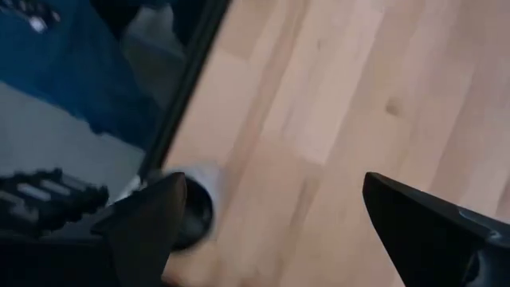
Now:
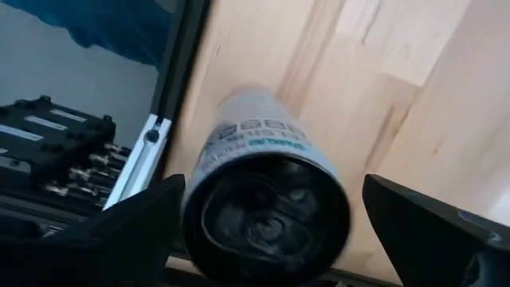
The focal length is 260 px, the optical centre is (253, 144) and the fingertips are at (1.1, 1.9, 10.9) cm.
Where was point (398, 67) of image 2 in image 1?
[306, 150]
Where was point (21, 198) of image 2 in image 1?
[26, 235]
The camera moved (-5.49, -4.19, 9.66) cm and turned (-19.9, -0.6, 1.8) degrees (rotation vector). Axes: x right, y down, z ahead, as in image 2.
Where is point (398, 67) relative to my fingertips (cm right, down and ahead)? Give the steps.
Match in image 1: (306, 150)
Lens distortion: small
Corrected for the turn = (306, 150) rotated by (19.9, 0.6, -1.8) degrees = (311, 55)
Parallax in x = 311 - 398 = -87 px
Pixels from centre = 311 - 253 = 58 px
Depth = (focal length × move right - pixels from centre × move ahead) / parallax = (260 × (-5.49) - 58 × 9.66) / (-87) = (-1427.4 - 560.28) / (-87) = -1987.68 / (-87) = 22.8 cm
Right of the camera = (x - centre x) × depth / focal length = (398 - 253) × 22.8 / 260 = 12.7 cm
Down from the camera = (y - centre y) × depth / focal length = (67 - 144) × 22.8 / 260 = -6.8 cm
From the fingertips = (right, down, depth) - fingertips = (12.7, -6.8, 22.8) - (1.1, 1.9, 10.9) = (11.6, -8.7, 11.9) cm
Would closing now pinch that exact spot? no
